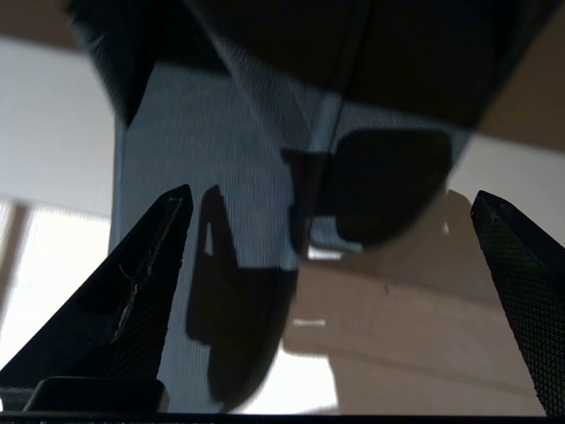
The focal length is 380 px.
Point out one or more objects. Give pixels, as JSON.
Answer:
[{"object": "slippers", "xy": [209, 177]}]

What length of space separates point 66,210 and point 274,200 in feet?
0.48

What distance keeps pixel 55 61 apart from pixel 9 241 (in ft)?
0.43

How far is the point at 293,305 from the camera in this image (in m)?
0.24

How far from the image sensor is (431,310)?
0.24m

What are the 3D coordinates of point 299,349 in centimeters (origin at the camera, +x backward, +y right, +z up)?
(-24.3, 1.1, -8.7)

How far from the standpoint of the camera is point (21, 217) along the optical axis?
0.26 metres

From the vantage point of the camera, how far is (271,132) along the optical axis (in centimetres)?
21.9

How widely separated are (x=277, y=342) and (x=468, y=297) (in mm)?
127

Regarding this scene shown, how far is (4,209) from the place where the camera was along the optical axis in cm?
26.0

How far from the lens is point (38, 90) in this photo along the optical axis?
196mm

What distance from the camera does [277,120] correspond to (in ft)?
0.72

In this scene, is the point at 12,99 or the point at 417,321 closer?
the point at 12,99

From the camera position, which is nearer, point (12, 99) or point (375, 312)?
point (12, 99)

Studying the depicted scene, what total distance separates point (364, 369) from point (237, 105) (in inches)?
7.04

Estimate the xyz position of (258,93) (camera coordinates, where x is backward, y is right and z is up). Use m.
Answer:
(-0.218, -0.013, 0.067)

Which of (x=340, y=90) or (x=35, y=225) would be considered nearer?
(x=340, y=90)

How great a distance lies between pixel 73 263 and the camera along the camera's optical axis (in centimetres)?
25.5
